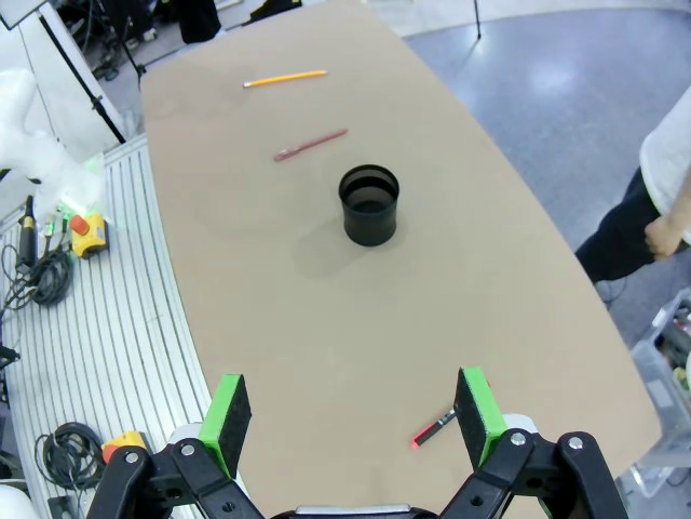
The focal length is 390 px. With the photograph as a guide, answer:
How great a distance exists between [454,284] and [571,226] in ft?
4.568

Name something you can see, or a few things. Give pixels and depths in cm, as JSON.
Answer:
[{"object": "marker", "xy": [432, 429], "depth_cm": 48.1}, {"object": "ribbed platform", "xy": [65, 325], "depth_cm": 72.5}]

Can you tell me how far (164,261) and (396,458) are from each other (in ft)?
1.957

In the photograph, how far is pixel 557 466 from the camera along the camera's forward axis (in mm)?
83

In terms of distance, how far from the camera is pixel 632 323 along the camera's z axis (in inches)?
54.75

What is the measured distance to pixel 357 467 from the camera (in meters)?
0.478

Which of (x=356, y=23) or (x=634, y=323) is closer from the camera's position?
(x=356, y=23)

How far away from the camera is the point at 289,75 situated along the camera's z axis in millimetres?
756

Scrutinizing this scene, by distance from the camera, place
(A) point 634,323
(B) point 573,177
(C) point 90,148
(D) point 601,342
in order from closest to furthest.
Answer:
(D) point 601,342 → (C) point 90,148 → (A) point 634,323 → (B) point 573,177

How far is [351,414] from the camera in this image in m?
0.507

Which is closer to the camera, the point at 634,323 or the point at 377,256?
the point at 377,256

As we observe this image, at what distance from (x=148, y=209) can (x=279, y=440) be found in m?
0.611

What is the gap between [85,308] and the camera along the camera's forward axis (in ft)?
2.425

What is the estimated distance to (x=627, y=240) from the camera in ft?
2.742

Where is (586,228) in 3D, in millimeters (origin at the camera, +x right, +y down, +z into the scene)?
(1138, -193, 1599)

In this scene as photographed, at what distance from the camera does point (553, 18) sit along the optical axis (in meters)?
2.265

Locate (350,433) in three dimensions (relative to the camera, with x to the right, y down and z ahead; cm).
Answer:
(0.7, 21.9, 49.7)

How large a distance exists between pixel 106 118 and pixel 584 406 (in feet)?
4.549
